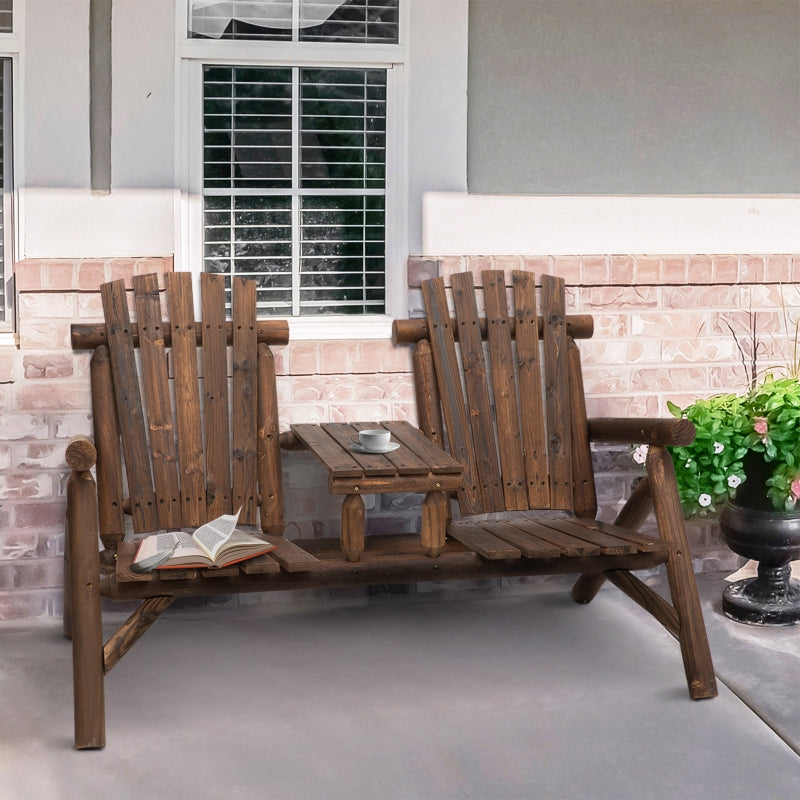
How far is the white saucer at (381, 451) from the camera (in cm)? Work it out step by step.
Endpoints: (350, 448), (399, 447)
True size ~ 14.4 cm
Size in the image = sqrt((399 - 350)**2 + (448 - 447)**2) = 49 px
Focal length ~ 1050 px
Distance from the camera = focal length * true size / size in the image = 1050 * 14.4 / 49 = 308.6 cm
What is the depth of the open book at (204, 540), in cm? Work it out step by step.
Endpoints: (133, 572), (258, 537)
True size ~ 35.0 cm
Size in the image = sqrt((258 - 133)**2 + (572 - 537)**2) = 130 px
Distance from the camera = focal length * true size / size in the image = 1050 * 35.0 / 130 = 282.7 cm
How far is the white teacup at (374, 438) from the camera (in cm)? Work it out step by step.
Endpoints: (357, 440), (390, 440)
True size ~ 9.6 cm
Size in the image = 390 - 357 = 33 px
Distance from the camera = focal length * true size / size in the image = 1050 * 9.6 / 33 = 305.5 cm
